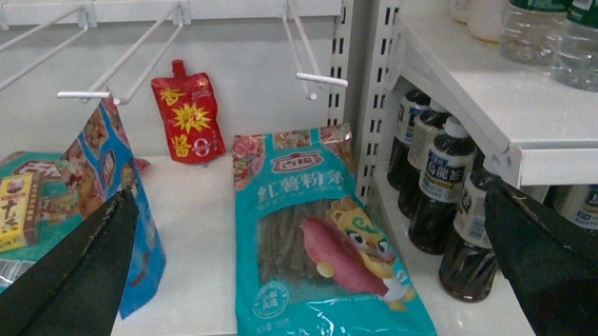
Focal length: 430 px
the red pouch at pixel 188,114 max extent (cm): 17.9
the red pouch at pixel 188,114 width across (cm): 9.4
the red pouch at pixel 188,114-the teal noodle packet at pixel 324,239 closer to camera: teal noodle packet
